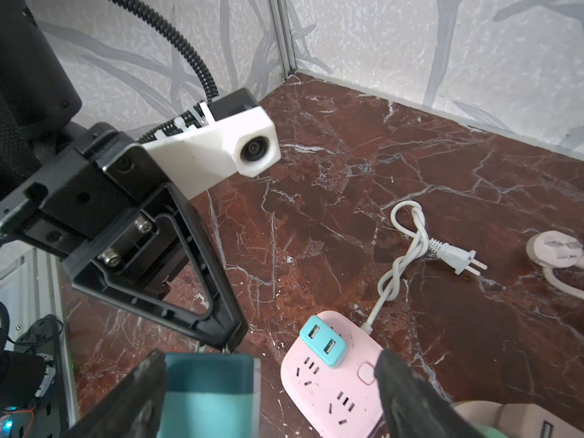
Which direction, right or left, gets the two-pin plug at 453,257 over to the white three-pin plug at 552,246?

right

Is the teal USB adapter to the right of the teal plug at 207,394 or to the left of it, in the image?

right

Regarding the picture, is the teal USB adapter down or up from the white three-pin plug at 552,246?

down

